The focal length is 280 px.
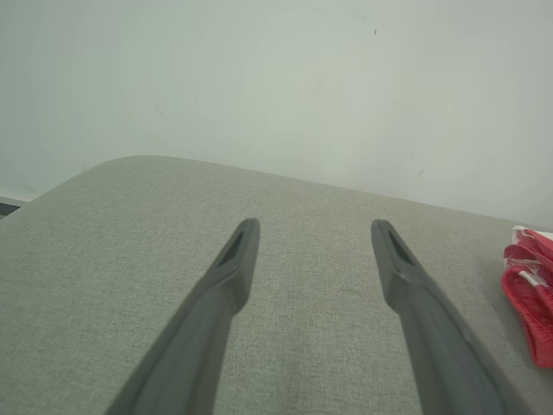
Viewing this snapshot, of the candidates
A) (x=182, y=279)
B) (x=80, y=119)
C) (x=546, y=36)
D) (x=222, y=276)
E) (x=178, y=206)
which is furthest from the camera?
(x=80, y=119)

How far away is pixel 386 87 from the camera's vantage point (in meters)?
0.547

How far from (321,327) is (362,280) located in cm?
6.8

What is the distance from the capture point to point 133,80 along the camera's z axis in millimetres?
609

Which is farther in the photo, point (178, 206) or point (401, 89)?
point (401, 89)

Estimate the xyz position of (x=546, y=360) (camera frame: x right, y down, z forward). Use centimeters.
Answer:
(21.1, 12.0, 18.5)

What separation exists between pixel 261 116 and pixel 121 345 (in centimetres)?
50.8

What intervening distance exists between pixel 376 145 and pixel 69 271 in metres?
0.563

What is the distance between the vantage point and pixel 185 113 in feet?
2.055

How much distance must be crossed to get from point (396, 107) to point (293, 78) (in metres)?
0.219

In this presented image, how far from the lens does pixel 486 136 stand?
1.826 feet

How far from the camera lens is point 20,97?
65.7cm

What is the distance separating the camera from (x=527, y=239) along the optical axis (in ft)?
0.798

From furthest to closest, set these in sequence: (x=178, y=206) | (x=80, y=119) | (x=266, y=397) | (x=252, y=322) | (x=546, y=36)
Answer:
(x=80, y=119), (x=546, y=36), (x=178, y=206), (x=252, y=322), (x=266, y=397)

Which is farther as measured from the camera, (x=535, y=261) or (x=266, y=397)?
(x=535, y=261)

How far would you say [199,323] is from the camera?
0.068 m

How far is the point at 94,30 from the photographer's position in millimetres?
575

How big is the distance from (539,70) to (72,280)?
79.8 centimetres

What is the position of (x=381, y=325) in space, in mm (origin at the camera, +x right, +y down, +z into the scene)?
(87, 98, 220)

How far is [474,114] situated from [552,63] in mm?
166

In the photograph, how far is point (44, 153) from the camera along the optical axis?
71.5cm

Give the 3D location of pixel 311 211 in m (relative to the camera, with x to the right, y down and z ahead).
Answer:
(0.047, 0.005, 0.362)

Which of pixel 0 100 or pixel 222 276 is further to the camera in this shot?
pixel 0 100
